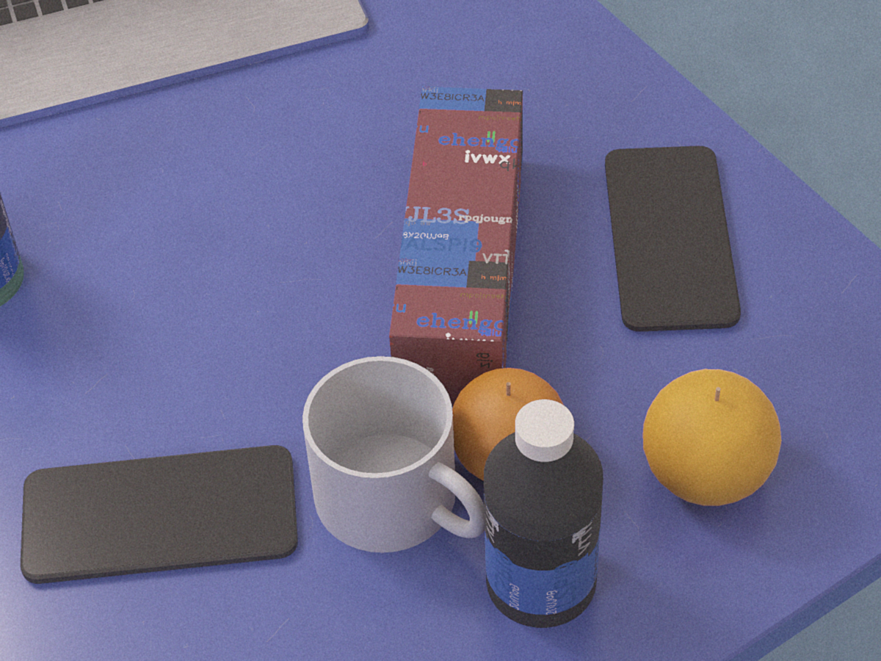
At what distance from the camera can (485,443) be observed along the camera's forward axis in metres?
1.089

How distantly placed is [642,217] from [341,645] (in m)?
0.366

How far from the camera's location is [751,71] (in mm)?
2262

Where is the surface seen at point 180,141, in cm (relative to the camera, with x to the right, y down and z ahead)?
(-18.1, -13.2, 132.1)

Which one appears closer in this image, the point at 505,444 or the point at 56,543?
the point at 505,444

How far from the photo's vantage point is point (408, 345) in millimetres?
1126

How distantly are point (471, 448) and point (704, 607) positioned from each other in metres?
0.160

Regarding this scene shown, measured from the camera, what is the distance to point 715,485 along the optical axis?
107.5 cm

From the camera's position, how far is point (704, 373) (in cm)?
109.6

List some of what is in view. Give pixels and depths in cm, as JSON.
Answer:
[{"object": "box", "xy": [459, 235], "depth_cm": 116.8}, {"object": "phone", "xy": [158, 514], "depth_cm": 111.7}]

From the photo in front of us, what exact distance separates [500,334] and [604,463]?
103mm

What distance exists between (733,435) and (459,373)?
17.4cm

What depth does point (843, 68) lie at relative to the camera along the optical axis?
2.260 metres

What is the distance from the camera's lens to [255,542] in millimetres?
1103

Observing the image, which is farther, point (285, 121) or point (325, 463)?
point (285, 121)

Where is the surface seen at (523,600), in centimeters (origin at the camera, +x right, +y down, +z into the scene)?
(4.6, 15.0, 105.2)

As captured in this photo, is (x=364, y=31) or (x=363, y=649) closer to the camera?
(x=363, y=649)

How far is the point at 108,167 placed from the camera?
4.288ft
